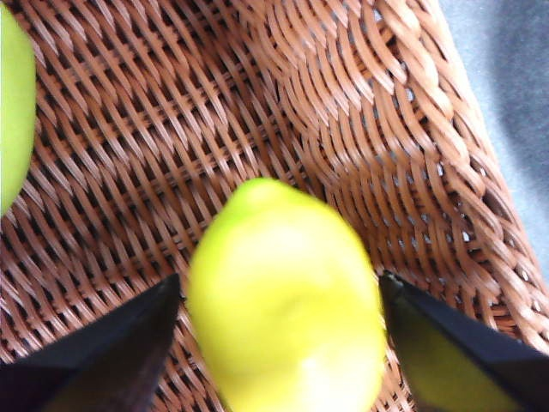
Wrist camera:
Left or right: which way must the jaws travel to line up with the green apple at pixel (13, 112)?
Left.
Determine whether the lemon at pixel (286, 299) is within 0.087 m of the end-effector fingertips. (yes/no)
Yes.
